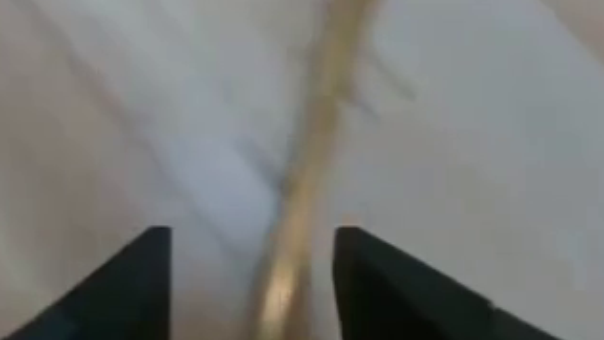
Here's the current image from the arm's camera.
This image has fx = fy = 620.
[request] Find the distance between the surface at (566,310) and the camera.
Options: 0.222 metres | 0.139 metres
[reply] 0.139 metres
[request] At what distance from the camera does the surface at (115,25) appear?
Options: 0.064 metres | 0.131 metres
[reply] 0.131 metres
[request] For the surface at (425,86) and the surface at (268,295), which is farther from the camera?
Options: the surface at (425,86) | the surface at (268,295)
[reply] the surface at (425,86)
